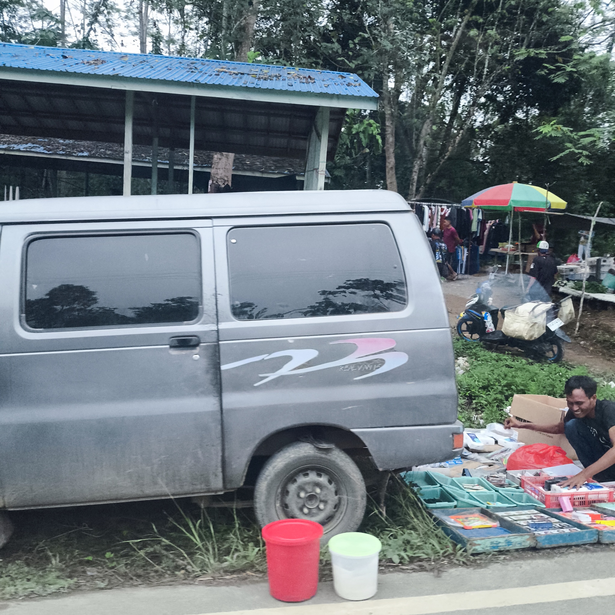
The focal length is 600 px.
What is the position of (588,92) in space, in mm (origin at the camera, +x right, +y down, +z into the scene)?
(9554, -7310, 20297)

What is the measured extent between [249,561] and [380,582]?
2.46 feet

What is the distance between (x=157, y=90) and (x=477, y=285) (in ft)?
36.9

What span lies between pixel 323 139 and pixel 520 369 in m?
3.95

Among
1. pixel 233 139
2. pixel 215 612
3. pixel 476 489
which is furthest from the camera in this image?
pixel 233 139

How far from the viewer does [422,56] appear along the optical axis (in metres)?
18.6

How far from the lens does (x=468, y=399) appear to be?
7125 millimetres

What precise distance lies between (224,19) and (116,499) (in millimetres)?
15306

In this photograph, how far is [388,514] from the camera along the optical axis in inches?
158

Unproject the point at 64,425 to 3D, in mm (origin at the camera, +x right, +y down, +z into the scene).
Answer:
(-1311, 639, 3223)

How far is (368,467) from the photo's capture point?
4008 millimetres

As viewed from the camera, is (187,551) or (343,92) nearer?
(187,551)

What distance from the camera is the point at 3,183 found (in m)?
16.8

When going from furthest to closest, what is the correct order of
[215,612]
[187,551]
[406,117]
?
[406,117]
[187,551]
[215,612]

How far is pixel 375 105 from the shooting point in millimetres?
6961

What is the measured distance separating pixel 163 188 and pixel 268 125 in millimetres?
8149

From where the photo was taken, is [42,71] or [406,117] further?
[406,117]

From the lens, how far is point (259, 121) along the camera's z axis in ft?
27.9

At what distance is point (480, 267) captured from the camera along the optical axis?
19344mm

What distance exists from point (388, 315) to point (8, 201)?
2260 millimetres

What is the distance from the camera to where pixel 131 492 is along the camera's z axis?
3330 mm

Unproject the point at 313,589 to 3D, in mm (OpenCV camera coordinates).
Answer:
(32, 1468, 3109)

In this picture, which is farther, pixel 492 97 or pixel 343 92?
pixel 492 97
